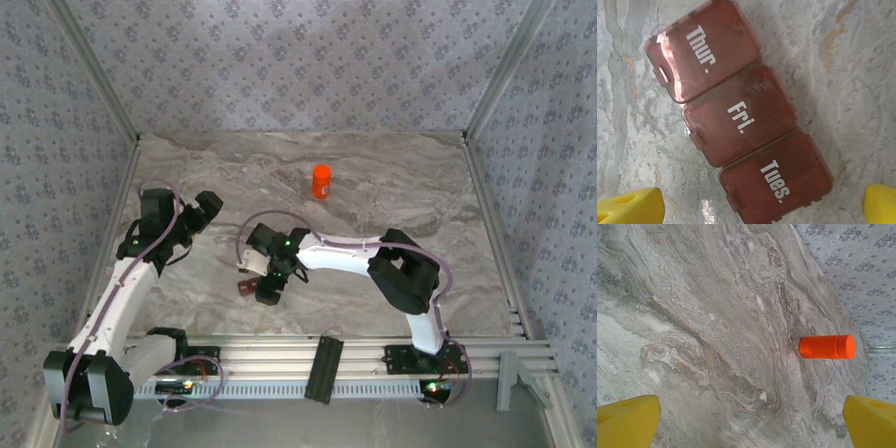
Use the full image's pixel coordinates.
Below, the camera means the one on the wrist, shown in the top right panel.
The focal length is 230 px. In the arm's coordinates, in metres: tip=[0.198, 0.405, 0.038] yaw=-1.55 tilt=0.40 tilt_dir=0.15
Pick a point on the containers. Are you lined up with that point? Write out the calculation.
Containers: pixel (739, 114)
Where the gripper would land: (764, 192)
Error right in the image ~ -0.009 m
Error up in the image ~ 0.033 m
Image right, in the arm's axes = (cos(yaw), sin(yaw)) = (cos(-1.55), sin(-1.55)) = (0.021, -1.000)
Image up, in the arm's axes = (-sin(yaw), cos(yaw)) = (1.000, 0.021)
Move = error right * image right + error up * image up = -0.009 * (0.021, -1.000) + 0.033 * (1.000, 0.021) = (0.033, 0.010) m
Target = tip + move = (0.198, 0.405) + (0.033, 0.010) = (0.231, 0.415) m
Distance to move = sqrt(0.033**2 + 0.010**2) = 0.034 m
Lined up (within 0.02 m)? 0.034 >= 0.02, so no
